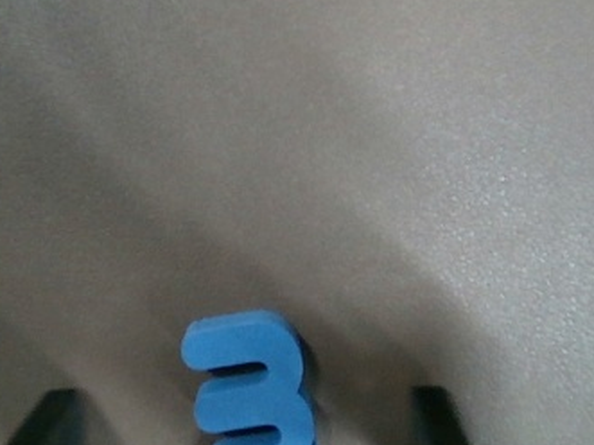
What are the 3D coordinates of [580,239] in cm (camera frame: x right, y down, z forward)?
(6.0, 0.3, 14.7)

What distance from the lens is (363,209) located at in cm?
14.6

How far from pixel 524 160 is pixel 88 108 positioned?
0.299 ft

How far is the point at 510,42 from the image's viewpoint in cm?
14.0

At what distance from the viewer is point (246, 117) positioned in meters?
0.14

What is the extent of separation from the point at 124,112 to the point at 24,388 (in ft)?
0.21

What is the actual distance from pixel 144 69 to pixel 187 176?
24 millimetres

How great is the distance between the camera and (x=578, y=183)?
0.14 metres

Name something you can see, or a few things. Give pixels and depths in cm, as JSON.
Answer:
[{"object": "blue letter", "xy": [250, 427], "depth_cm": 15.3}]

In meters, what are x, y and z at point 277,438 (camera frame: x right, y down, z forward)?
(-0.004, 0.044, 0.148)

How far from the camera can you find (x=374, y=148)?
14.4 cm

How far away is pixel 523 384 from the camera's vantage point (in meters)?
0.15

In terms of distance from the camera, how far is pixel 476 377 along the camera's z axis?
153mm

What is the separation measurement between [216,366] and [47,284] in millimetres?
40

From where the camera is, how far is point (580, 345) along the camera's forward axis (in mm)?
152
